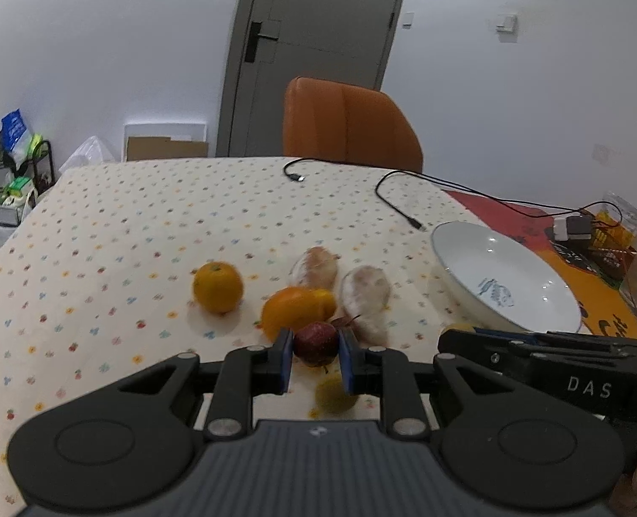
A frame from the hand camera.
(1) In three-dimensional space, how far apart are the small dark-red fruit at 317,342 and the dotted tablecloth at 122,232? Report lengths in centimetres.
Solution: 26.1 cm
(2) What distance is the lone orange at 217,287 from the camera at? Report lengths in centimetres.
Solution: 21.6 cm
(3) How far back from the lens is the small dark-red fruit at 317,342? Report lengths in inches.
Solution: 5.3 in
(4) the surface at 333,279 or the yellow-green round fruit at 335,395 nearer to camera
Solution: The yellow-green round fruit at 335,395
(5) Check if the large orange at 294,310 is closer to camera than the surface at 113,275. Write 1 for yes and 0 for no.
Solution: 1
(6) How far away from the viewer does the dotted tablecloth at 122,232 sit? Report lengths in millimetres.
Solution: 284 mm
